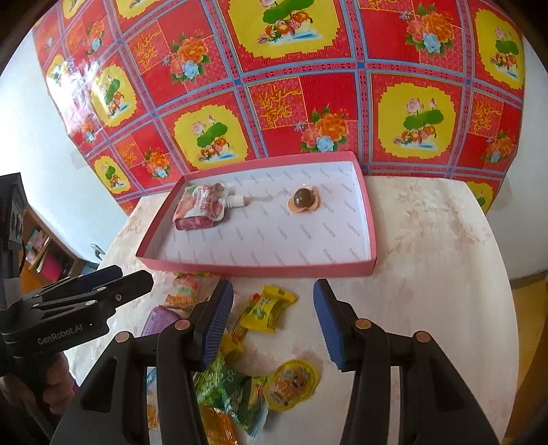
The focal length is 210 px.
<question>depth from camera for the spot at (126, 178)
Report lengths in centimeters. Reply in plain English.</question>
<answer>Somewhere near 37.2 cm.</answer>
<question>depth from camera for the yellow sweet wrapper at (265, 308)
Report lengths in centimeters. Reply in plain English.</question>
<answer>Somewhere near 16.9 cm.</answer>
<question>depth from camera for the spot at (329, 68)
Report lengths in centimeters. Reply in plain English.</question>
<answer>Somewhere near 17.9 cm.</answer>
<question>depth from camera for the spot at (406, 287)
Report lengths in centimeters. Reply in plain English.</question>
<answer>Somewhere near 16.2 cm.</answer>
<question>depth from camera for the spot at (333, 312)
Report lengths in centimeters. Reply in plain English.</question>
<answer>Somewhere near 8.4 cm.</answer>
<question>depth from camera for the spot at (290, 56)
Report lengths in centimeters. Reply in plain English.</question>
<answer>Somewhere near 17.7 cm.</answer>
